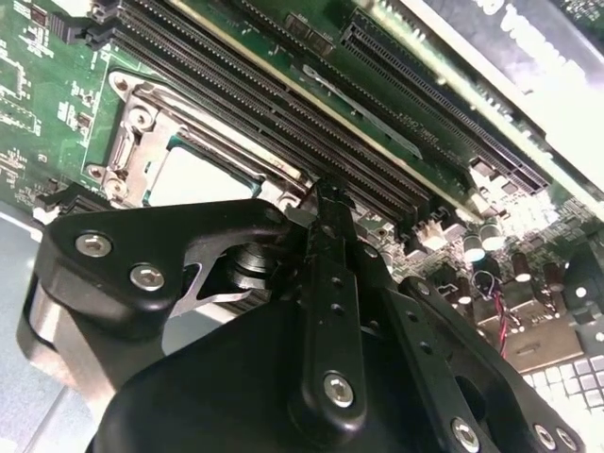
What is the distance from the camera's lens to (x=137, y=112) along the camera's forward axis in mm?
144

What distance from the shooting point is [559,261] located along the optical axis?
167 millimetres

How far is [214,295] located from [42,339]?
0.129 feet

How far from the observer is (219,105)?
140 millimetres

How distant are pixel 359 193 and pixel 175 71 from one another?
0.085m

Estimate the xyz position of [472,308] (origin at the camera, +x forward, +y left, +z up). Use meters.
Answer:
(0.191, -0.088, -0.043)

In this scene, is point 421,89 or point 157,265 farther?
point 421,89

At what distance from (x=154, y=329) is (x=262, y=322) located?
0.021 meters

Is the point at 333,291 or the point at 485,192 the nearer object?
the point at 333,291

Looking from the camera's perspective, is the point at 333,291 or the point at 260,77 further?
the point at 260,77

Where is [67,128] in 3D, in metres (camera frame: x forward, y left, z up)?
(0.165, 0.103, 0.043)

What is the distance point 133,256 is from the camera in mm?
73

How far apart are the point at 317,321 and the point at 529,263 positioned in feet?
0.457

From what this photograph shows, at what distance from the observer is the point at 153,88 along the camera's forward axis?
141mm

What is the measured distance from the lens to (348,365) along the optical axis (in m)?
0.068

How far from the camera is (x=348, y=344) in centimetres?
7.3

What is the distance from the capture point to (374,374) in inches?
3.05

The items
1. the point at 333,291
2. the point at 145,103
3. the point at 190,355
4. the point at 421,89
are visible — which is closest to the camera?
the point at 190,355

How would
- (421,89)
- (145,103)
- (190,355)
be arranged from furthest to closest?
(145,103)
(421,89)
(190,355)

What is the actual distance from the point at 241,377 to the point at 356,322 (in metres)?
0.028

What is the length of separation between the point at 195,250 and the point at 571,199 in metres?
0.143

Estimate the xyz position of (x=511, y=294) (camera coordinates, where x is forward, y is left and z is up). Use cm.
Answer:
(17.6, -10.0, -3.3)

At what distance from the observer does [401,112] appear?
0.133m
